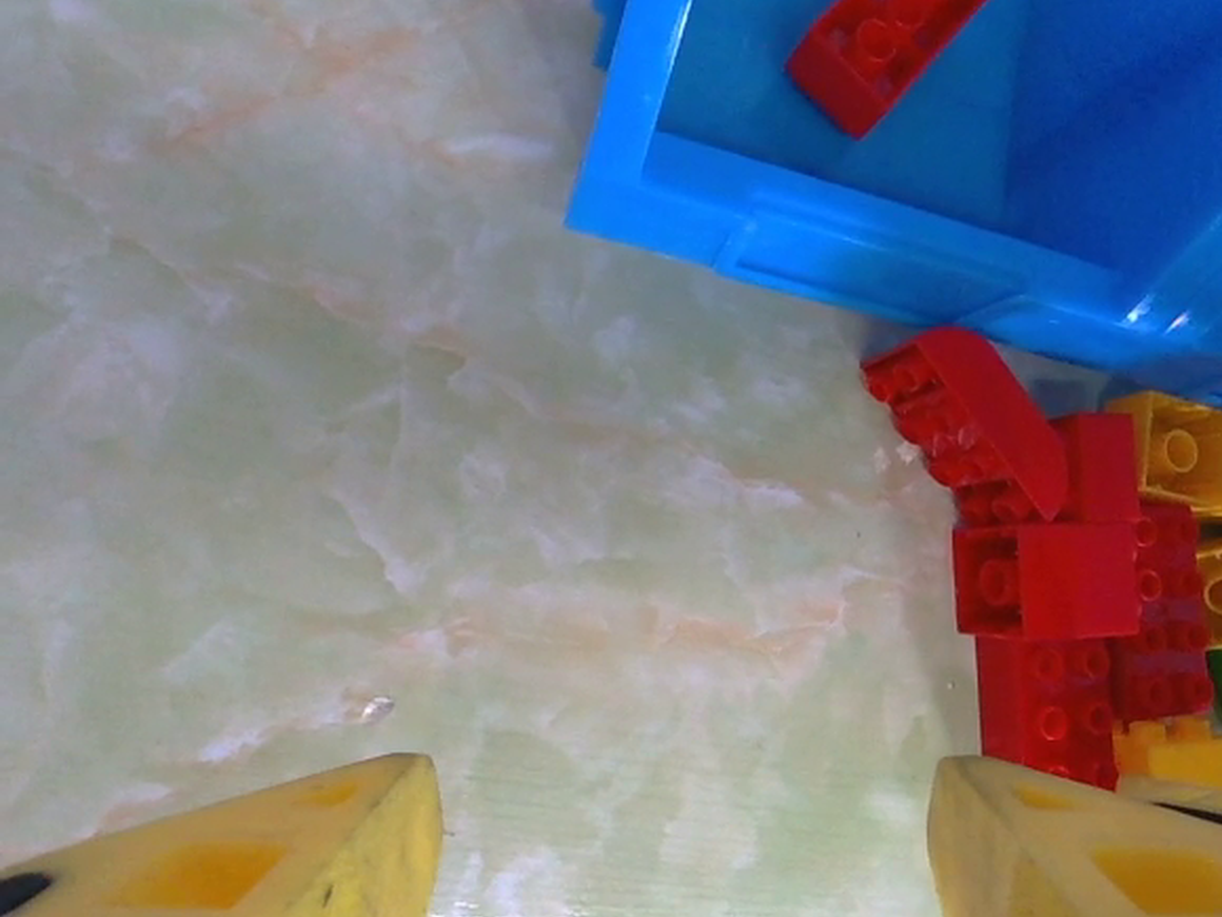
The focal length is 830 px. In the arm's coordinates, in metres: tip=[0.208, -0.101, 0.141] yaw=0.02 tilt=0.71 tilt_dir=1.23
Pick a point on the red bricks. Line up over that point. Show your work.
Red bricks: at (1054, 582)
Where the gripper would land: (542, 667)
Error right in the picture ≈ 0.134 m
Error up in the picture ≈ 0.023 m
Picture right, in the arm's axes = (cos(yaw), sin(yaw)) = (cos(0.02), sin(0.02)) = (1.000, 0.020)
Picture up, in the arm's axes = (-sin(yaw), cos(yaw)) = (-0.020, 1.000)
Move = error right * picture right + error up * picture up = 0.134 * (1.000, 0.020) + 0.023 * (-0.020, 1.000) = (0.134, 0.026) m
New position = tip + move = (0.208, -0.101) + (0.134, 0.026) = (0.342, -0.075) m
Length of the move = sqrt(0.134^2 + 0.026^2) = 0.136 m
Lined up before moving (within 0.02 m)? 0.136 >= 0.02, so no
